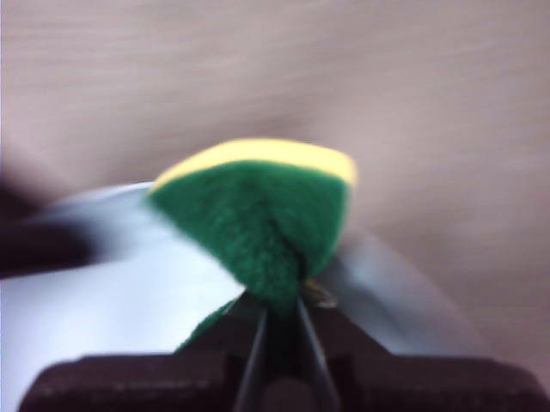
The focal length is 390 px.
Any idea how far the spot at <79, 22> is from the spot at <231, 212>, in meters? -> 0.524
Any idea how far the spot at <271, 281> is from the spot at <448, 27>, in meters? -> 0.403
Any idea how far the spot at <225, 225> is from the spot at <514, 308>, in meters? -> 0.260
What is the range offset of the spot at <79, 22> behind the spot at <271, 281>, in meters? -> 0.398
Depth to the spot at <426, 75>, please. Use meters. -> 0.383
Depth to the spot at <231, 212>, please. Use meters. -> 0.108
Depth-wise, which is further back, the spot at <514, 308> or the spot at <225, 225>? -> spot at <514, 308>
depth from camera for the spot at <448, 27>
Use meters. -> 0.404
